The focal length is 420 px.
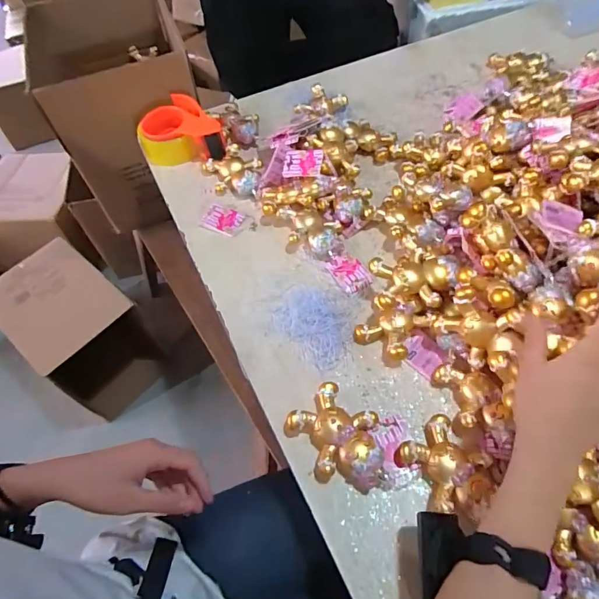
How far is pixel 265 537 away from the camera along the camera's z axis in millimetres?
524

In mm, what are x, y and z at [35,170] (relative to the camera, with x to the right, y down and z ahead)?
(-903, -441, 1451)

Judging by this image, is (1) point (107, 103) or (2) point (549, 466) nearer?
(2) point (549, 466)

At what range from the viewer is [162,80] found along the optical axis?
2.498ft

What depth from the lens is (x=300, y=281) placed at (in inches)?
23.54

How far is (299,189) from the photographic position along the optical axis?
2.096 feet

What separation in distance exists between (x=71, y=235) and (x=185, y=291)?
708 mm

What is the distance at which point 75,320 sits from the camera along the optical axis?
3.448 feet

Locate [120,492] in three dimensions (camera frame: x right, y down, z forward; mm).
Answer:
(-161, 173, 382)

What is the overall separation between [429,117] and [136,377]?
107.6 cm

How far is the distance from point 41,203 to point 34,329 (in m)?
0.534

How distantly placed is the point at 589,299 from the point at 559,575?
0.260m

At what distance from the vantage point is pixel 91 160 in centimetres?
86.2

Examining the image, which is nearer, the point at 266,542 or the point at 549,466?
the point at 549,466

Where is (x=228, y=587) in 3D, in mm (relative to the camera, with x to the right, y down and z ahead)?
(-84, 338, 499)

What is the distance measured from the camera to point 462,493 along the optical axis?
0.425m

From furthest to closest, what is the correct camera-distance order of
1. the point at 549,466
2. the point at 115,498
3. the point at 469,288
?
1. the point at 469,288
2. the point at 115,498
3. the point at 549,466

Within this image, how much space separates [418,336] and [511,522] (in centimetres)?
24.5

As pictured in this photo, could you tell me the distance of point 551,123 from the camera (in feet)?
1.893

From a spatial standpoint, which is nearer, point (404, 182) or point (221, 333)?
point (404, 182)

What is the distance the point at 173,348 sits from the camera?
1.336 meters

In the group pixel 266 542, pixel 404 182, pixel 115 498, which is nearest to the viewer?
pixel 115 498

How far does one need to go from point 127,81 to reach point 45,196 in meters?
0.814
